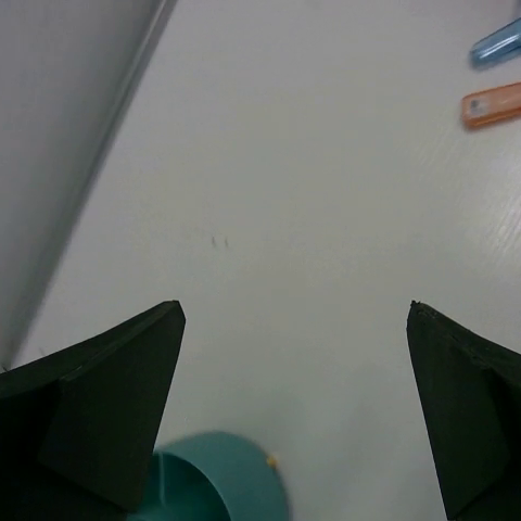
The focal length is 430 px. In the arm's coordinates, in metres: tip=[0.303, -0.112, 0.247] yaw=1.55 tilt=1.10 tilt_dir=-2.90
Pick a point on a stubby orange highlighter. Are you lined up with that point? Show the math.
Stubby orange highlighter: at (493, 105)
Going straight down, the gripper lands at: (430, 322)
Error right in the picture: about 0.063 m
Error up in the picture: about 0.172 m
Picture right, in the arm's axes = (cos(yaw), sin(yaw)) = (cos(1.55), sin(1.55)) = (0.021, 1.000)
Picture up, in the arm's axes = (-sin(yaw), cos(yaw)) = (-1.000, 0.021)
Move = error right * picture right + error up * picture up = 0.063 * (0.021, 1.000) + 0.172 * (-1.000, 0.021) = (-0.171, 0.067) m
New position = tip + move = (0.303, -0.112) + (-0.171, 0.067) = (0.132, -0.045) m
Length of the move = sqrt((-0.171)^2 + 0.067^2) = 0.184 m
Lined up (within 0.02 m)? 0.184 >= 0.02, so no
